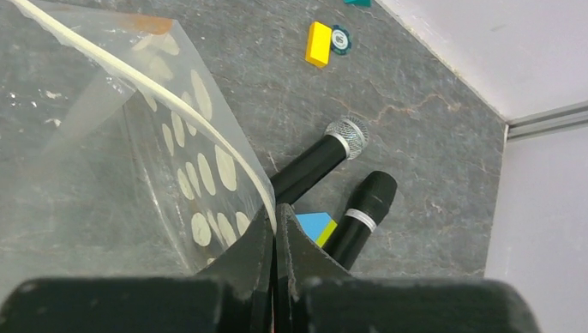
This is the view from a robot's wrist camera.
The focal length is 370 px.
What's the distance to the yellow block at (317,44) from the camera position?
A. 45 cm
B. 71 cm
Answer:
A.
Range to point (479,172)?
A. 60 cm
B. 37 cm
Answer:
A.
From this vantage point, how far off is the zip-top bag at (46,159)?
A. 14 cm
B. 29 cm
C. 7 cm
Answer:
B.
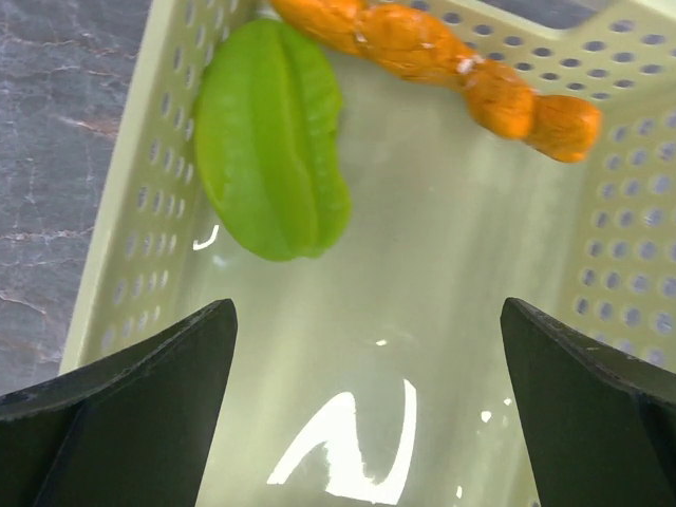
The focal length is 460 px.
What's the distance to the orange carrot at (449,69) from the camera position?
A. 17 cm
B. 6 cm
C. 10 cm
Answer:
A.
Range to point (5,213)?
A. 62 cm
B. 20 cm
C. 35 cm
Answer:
B.
From this vantage point, how far off is point (601,180)?
A. 12 cm
B. 21 cm
Answer:
B.
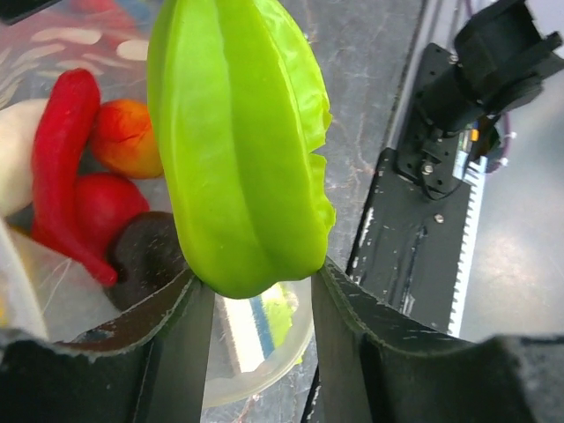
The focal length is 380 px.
What's the distance to point (537,91) from the camera position?
A. 67 cm
B. 34 cm
Answer:
B.
Range to point (433,59)?
A. 104 cm
B. 48 cm
C. 228 cm
Answer:
B.
From this vantage point, how far off is the bright green ridged fruit at (241,142)?
A. 15 cm
B. 10 cm
C. 6 cm
Answer:
B.
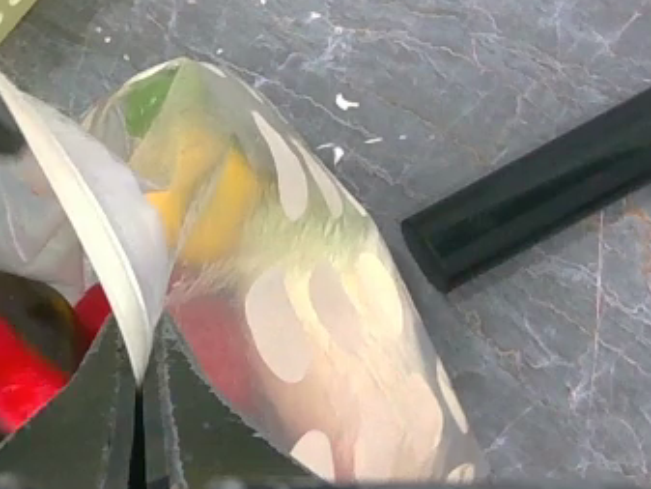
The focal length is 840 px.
What's the distance to point (201,453) from the camera position?
A. 9 cm
B. 2 cm
C. 5 cm
Answer:
A.
Range to point (547,165)?
A. 73 cm
B. 37 cm
C. 18 cm
Answer:
B.
From this vantage point, how far off is point (367,31)?
A. 26 cm
B. 40 cm
Answer:
B.
